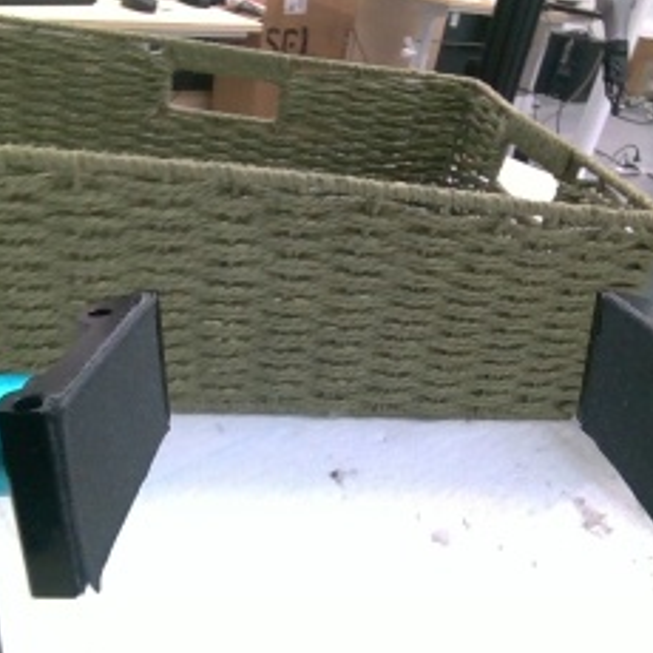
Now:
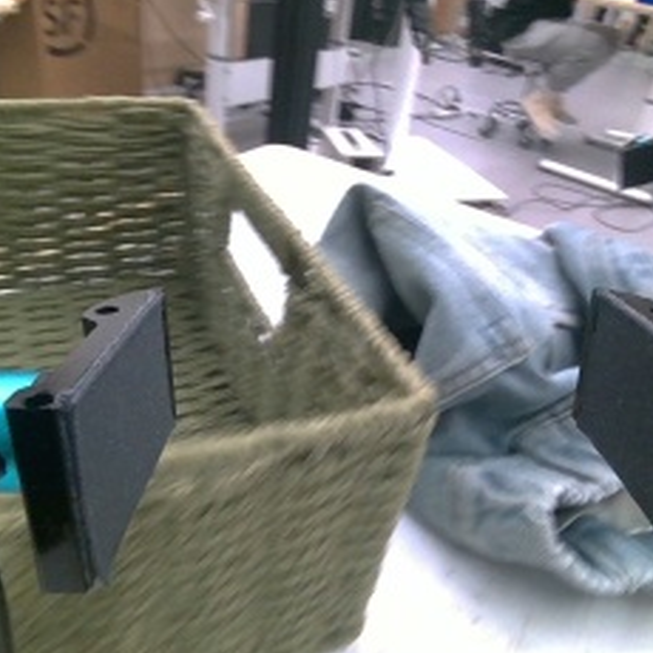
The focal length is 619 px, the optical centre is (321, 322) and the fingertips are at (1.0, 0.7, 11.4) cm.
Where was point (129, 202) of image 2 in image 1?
[415, 150]
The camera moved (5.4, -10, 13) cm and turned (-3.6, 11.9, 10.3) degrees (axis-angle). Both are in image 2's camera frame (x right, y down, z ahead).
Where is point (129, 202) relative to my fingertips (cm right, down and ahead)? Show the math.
Same point in image 1: (415, 150)
Lens distortion: small
Corrected for the turn = (415, 150) rotated by (3.6, -11.9, -10.3) degrees = (251, 106)
Disparity in x = 251 − 129 = 122 px
Pixels from centre = 251 − 321 = -70 px
Depth = (focal length × move right − pixels from centre × move ahead) / disparity = (619 × 5.4 − (-70) × 13) / 122 = (3342.6 − (-910)) / 122 = 4252.6 / 122 = 34.9 cm
Right of the camera = (x − centre x) × depth / focal length = (129 − 321) × 34.9 / 619 = -10.8 cm
Down from the camera = (y − centre y) × depth / focal length = (202 − 322) × 34.9 / 619 = -6.8 cm
Offset = (right, down, depth) − fingertips = (-10.8, -6.8, 34.9) − (1.0, 0.7, 11.4) = (-11.8, -7.5, 23.5) cm
Between the fingers? no
